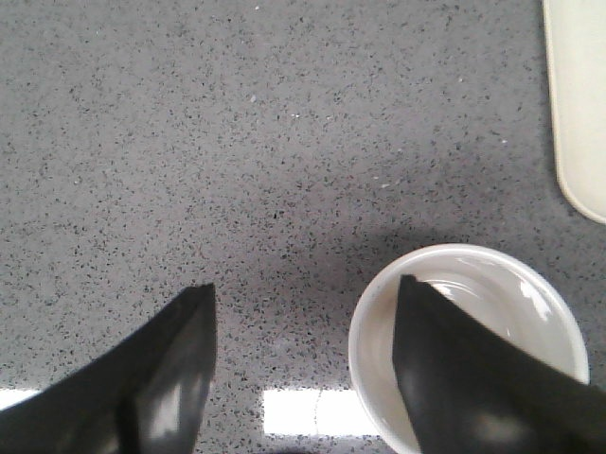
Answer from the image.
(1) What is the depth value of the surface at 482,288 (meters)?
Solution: ~0.235 meters
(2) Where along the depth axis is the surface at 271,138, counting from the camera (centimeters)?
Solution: ~32.7 centimeters
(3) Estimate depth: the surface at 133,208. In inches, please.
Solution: ~13.2 inches
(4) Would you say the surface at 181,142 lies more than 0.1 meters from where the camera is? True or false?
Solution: true
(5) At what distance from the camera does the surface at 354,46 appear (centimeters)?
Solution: ~33.1 centimeters
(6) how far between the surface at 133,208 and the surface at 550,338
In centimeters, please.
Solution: ~27.0 centimeters
